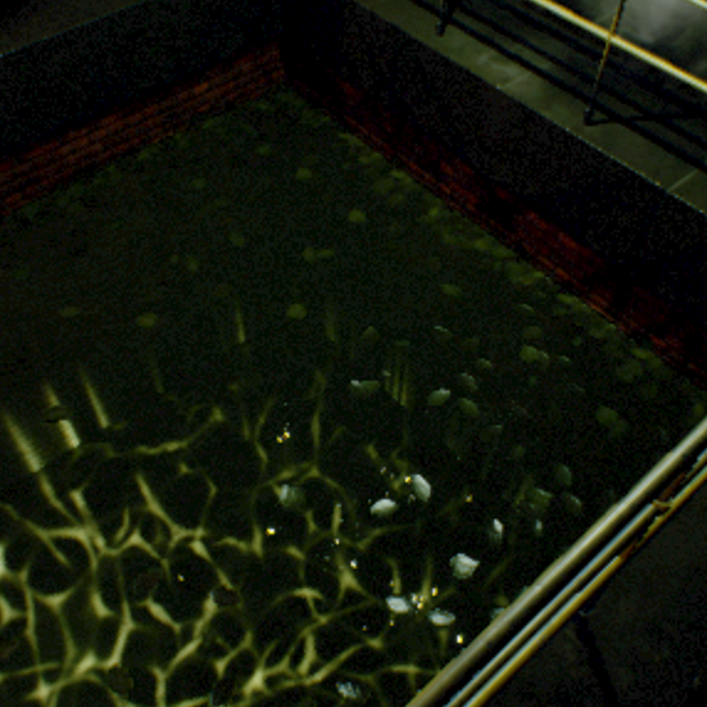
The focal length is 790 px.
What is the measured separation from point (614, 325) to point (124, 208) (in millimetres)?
4060

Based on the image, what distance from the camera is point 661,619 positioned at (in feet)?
9.62

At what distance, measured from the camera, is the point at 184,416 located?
873 centimetres

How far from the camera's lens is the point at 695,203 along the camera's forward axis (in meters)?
4.33

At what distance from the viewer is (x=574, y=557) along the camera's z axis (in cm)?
168

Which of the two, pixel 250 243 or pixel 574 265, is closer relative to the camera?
pixel 574 265

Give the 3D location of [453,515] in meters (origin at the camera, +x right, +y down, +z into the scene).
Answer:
(1.03, 1.67, 8.12)

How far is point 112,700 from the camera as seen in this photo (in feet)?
24.6

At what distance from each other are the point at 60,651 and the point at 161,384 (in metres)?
2.81

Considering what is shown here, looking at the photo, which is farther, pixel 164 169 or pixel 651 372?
pixel 164 169

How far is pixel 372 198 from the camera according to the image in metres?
6.89

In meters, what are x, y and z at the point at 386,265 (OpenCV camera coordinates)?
(0.31, -0.81, 7.29)

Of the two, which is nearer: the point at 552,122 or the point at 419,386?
the point at 552,122

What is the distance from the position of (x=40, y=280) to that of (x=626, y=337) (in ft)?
15.2

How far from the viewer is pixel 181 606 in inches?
315

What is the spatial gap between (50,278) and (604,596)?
17.2ft

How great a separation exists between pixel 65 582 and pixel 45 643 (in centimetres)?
59

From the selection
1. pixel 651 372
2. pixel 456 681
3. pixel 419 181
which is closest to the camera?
pixel 456 681

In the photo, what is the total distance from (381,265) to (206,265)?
1788 millimetres

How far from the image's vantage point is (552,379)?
20.5 feet

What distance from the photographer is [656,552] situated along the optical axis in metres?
3.09

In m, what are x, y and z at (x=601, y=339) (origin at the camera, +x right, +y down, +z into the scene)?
(1.74, -0.09, 5.55)

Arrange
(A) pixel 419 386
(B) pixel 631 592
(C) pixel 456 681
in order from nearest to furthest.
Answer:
(C) pixel 456 681, (B) pixel 631 592, (A) pixel 419 386
